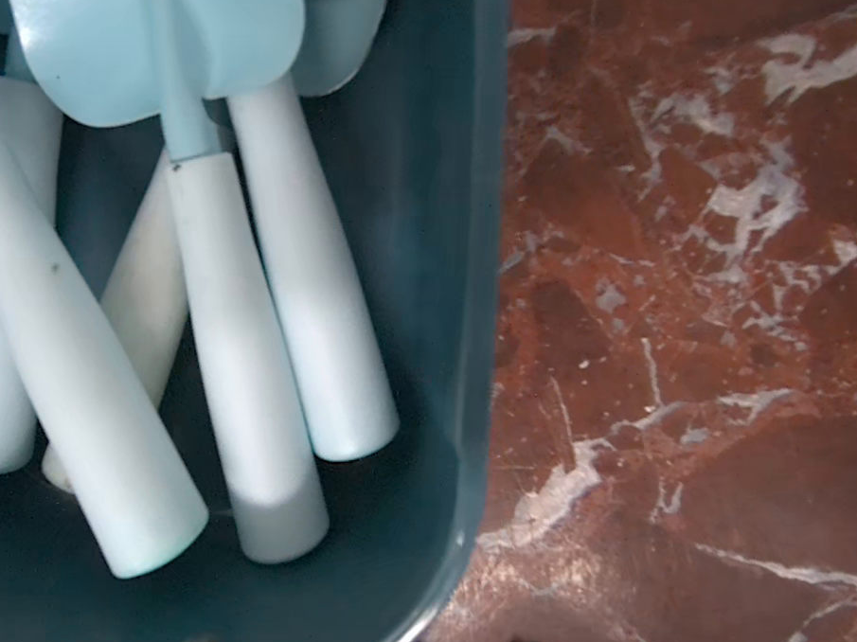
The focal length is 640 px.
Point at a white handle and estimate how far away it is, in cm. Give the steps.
Location: (350, 411)
Edges: (269, 282), (351, 259)
Apparent size = sqrt((351 - 269)^2 + (282 - 259)^2) = 85 px
Physical size: about 2.2 cm
Depth = focal length * physical size / apparent size = 640 * 2.2 / 85 = 16.6 cm
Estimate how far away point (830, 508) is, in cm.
19.5
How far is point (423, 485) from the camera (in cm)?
16.4
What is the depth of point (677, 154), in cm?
18.3
